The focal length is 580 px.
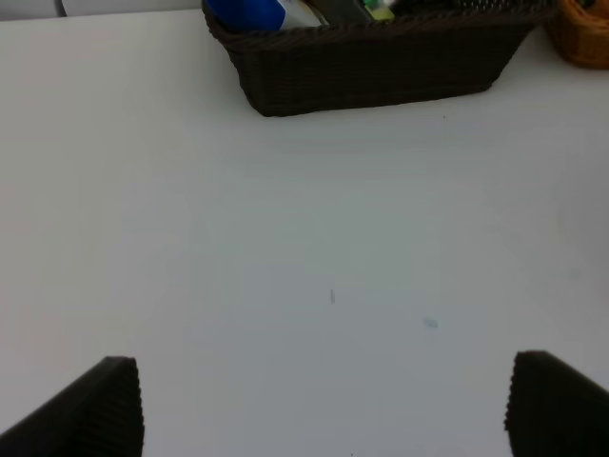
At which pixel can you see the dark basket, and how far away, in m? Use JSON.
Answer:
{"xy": [381, 67], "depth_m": 0.504}

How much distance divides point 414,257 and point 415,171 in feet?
0.300

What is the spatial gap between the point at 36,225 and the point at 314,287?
225mm

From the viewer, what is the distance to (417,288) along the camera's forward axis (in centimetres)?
43.6

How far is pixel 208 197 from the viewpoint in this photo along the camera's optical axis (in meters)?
0.481

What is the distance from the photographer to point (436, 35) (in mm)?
484

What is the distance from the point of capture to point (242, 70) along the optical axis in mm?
494

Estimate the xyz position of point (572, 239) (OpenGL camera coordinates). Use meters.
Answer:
(0.211, -0.006, -0.468)

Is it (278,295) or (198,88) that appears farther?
(198,88)

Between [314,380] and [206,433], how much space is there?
77 millimetres

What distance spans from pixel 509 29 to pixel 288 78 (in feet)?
0.628

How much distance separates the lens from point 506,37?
50.2 centimetres

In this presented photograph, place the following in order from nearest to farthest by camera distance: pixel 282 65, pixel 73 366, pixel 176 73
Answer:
pixel 73 366, pixel 282 65, pixel 176 73

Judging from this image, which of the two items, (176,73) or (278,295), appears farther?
(176,73)

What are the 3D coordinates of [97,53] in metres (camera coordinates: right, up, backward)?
(-0.214, 0.179, -0.586)

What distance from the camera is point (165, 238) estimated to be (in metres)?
0.455

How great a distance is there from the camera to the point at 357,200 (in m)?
0.485

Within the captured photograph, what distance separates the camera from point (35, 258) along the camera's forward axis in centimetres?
44.0
